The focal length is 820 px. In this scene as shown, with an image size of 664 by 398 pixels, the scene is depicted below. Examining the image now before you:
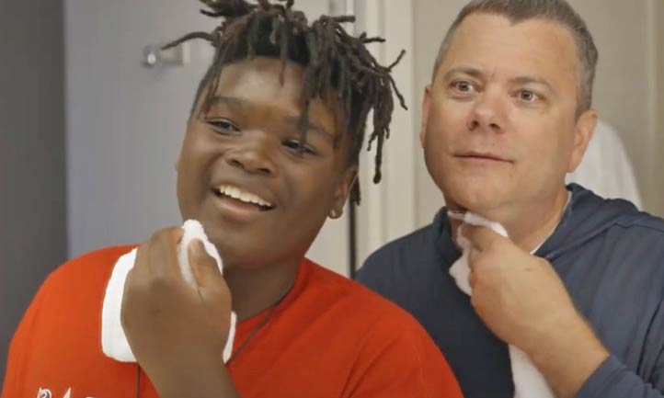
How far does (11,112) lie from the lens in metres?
1.76

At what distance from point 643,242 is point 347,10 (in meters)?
0.74

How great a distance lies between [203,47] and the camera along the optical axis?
5.63 feet

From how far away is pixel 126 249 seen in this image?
2.99ft

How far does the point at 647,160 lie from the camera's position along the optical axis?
1.63 meters

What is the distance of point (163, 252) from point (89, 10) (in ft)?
4.59

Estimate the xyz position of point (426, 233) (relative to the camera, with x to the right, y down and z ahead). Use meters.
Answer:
(0.14, 0.05, 1.20)

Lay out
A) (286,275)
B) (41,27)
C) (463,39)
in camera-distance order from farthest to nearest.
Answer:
(41,27) → (463,39) → (286,275)

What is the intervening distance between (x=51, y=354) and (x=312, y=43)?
15.7 inches

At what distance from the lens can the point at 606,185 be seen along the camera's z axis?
1.49 metres

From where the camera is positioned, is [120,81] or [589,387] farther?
[120,81]

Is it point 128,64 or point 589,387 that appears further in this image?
point 128,64

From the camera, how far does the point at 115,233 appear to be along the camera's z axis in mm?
1920

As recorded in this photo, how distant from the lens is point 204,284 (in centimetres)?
66

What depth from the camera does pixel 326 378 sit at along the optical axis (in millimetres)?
762

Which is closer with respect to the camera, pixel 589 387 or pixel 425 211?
pixel 589 387

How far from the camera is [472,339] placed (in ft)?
3.47

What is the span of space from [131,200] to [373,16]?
742mm

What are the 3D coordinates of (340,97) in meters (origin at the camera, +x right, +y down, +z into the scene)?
(0.01, -0.10, 0.79)

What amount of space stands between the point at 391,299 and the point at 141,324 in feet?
1.80

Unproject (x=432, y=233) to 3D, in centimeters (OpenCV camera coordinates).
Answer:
(14, 5, 118)

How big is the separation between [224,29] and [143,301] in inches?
12.7

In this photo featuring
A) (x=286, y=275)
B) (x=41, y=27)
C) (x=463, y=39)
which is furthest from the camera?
(x=41, y=27)
